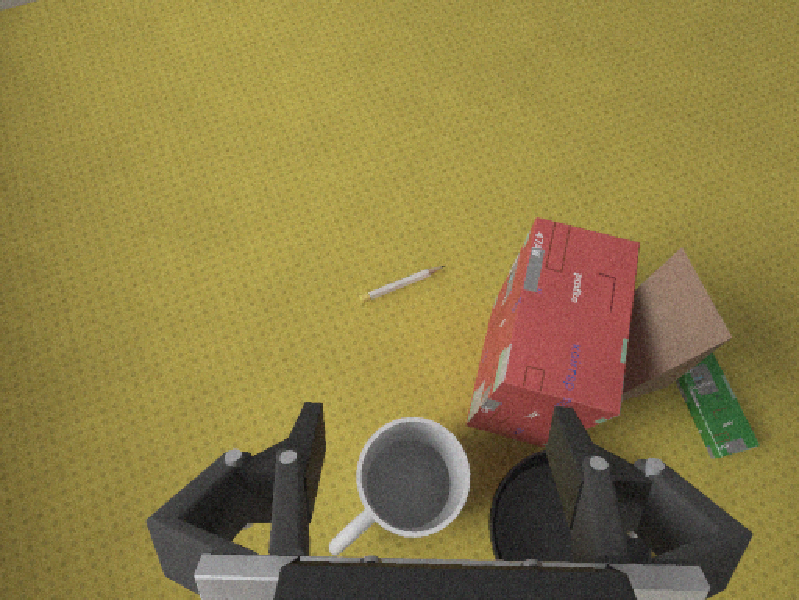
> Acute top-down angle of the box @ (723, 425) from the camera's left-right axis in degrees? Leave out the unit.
75
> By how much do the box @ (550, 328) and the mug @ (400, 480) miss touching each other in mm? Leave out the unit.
30
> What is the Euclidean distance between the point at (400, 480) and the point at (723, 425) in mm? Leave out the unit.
272
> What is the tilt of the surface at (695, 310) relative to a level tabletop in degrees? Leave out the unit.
90
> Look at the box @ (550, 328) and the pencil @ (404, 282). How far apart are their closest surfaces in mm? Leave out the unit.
58
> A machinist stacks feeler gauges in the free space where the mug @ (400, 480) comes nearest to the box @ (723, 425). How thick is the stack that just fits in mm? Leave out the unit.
214
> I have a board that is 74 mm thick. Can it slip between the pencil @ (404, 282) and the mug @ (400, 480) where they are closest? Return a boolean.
true
